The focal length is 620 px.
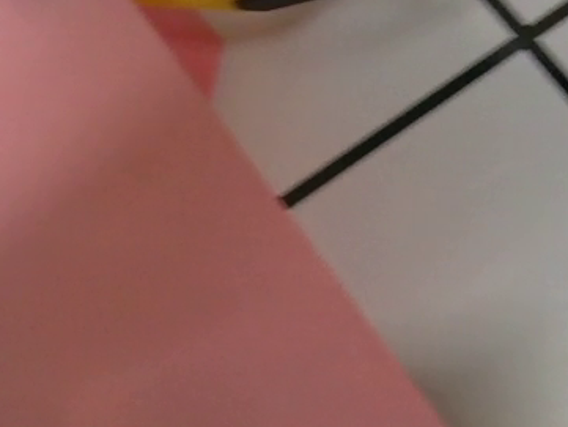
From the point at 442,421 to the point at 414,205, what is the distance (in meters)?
0.05

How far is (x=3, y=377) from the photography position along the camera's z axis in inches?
5.40

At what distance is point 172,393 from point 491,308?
70mm

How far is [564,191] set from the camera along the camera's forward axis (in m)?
0.13

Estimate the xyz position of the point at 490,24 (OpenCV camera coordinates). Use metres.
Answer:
(0.048, -0.044, 0.145)

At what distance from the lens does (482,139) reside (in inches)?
5.45

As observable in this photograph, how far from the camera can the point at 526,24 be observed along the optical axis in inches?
5.65

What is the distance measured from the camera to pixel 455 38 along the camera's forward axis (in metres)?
0.14

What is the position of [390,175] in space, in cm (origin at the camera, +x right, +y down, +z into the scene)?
(2.4, -0.8, 13.9)

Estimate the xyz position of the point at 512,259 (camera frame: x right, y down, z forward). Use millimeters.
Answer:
(49, 10, 131)

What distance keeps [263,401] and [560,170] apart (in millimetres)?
81

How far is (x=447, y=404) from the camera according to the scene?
12.6 cm

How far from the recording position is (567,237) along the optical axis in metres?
0.13

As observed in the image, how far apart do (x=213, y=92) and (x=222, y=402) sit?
7.1 cm

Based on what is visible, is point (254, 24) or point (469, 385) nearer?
point (469, 385)

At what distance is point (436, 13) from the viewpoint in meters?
0.15

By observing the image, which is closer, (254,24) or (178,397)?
(178,397)

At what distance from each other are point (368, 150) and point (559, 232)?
4.5cm

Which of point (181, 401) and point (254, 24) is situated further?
point (254, 24)

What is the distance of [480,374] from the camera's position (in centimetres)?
12.7
